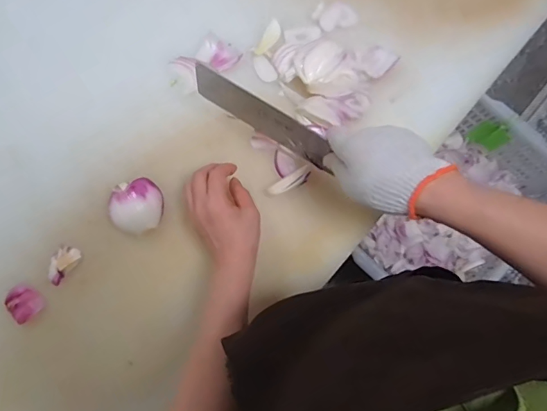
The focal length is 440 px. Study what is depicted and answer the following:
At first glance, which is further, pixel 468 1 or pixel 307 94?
pixel 468 1

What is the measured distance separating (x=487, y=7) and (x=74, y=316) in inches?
26.11

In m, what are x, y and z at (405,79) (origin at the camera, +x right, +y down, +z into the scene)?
(0.166, -0.161, 0.584)

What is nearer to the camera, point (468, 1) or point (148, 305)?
point (148, 305)

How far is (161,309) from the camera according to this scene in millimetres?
510

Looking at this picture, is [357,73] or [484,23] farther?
[484,23]

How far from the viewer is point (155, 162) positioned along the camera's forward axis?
0.541m

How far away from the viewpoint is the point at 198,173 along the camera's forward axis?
0.490 m

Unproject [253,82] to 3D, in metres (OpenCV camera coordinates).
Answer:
(-0.027, -0.156, 0.558)

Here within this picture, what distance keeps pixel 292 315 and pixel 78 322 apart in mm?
287

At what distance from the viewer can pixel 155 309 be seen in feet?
1.675

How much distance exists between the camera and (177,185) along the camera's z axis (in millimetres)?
540

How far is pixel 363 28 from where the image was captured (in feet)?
1.906

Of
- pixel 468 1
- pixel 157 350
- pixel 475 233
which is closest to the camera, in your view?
pixel 475 233

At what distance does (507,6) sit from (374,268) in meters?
0.486

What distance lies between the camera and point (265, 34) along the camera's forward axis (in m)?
0.571

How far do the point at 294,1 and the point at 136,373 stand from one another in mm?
507

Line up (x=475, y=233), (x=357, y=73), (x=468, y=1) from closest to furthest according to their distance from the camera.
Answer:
1. (x=475, y=233)
2. (x=357, y=73)
3. (x=468, y=1)

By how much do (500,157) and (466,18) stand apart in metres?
0.499

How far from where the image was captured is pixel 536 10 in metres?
0.610

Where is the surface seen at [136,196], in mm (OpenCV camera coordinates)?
(-160, -10, 497)

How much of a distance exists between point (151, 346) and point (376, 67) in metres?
0.442

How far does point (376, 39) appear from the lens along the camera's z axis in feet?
1.900
